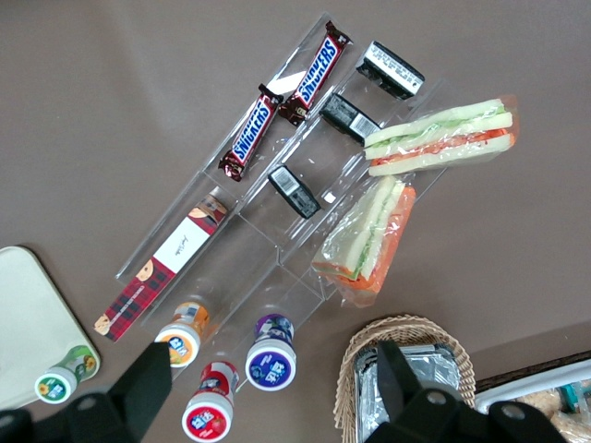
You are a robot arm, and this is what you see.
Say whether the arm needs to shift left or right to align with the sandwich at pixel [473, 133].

From what I can see, right.

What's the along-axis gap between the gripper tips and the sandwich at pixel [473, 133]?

Roughly 19.4 cm.

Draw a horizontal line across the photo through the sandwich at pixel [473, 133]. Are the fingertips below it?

Yes.

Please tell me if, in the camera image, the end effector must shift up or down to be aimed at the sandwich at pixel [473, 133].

Nudge it up.

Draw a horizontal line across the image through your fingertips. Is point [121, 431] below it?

Yes.

